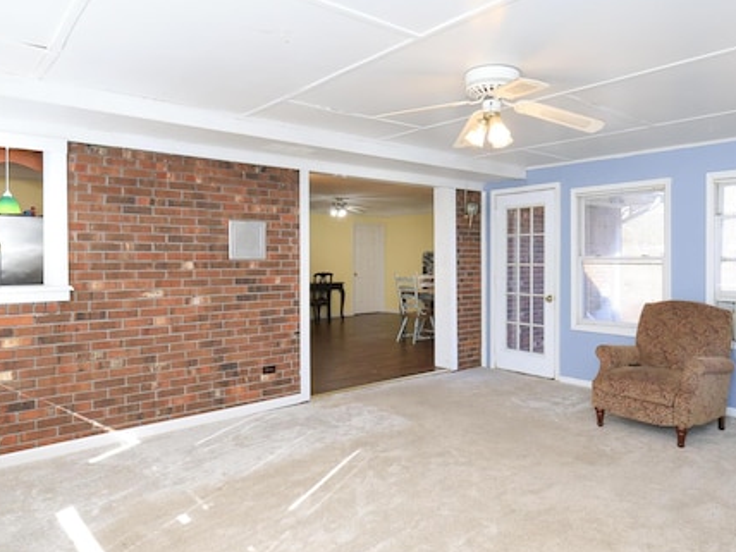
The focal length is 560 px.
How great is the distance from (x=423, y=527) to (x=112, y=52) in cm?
259

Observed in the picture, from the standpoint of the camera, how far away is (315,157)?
4.68 meters

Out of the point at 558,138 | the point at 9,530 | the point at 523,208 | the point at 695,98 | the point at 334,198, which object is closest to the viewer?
the point at 9,530

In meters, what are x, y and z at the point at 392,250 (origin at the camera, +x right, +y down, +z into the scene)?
(0.55, -0.55, 11.90)

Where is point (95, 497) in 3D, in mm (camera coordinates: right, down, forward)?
(-1415, 1155, 3002)

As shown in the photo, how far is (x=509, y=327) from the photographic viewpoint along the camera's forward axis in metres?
6.06

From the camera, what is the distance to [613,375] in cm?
403

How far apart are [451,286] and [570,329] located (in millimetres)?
1310

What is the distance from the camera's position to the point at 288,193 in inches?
186

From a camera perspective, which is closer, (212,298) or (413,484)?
(413,484)

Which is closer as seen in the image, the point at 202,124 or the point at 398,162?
the point at 202,124

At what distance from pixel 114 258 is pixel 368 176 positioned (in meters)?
2.32

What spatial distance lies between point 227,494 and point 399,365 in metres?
3.55

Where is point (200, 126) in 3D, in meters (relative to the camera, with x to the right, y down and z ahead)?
(-1.07, -0.96, 3.63)

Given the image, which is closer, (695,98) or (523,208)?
(695,98)

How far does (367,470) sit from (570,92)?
2451mm

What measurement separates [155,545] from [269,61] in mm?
2243

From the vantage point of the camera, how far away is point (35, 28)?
2314mm

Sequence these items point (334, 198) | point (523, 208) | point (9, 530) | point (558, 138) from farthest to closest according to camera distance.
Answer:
point (334, 198)
point (523, 208)
point (558, 138)
point (9, 530)

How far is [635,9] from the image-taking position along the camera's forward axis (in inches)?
80.6

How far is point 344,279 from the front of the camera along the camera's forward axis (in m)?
11.5

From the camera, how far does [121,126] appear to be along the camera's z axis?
363 centimetres

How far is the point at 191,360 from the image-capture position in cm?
423
